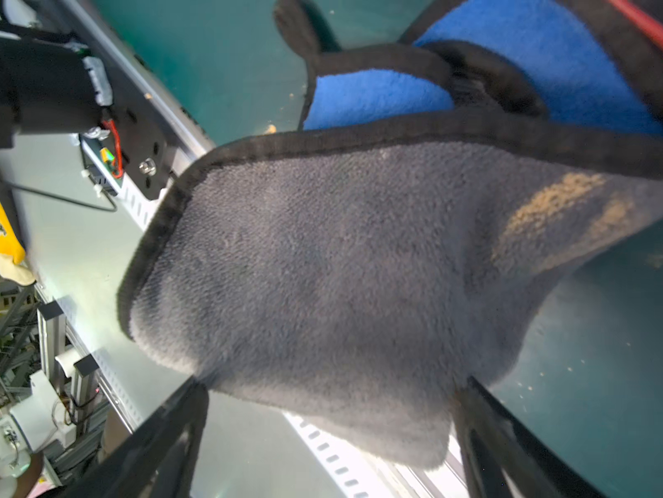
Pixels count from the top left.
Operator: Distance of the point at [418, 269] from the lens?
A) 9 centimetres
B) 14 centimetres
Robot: A)
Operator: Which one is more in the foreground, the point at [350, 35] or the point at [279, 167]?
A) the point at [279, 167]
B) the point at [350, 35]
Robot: A)
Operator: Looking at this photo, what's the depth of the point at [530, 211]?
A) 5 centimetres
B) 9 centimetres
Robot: B)
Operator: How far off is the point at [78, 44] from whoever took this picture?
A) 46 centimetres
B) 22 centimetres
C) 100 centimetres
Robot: B)
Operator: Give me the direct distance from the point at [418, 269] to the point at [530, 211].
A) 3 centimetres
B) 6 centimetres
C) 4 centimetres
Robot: C)
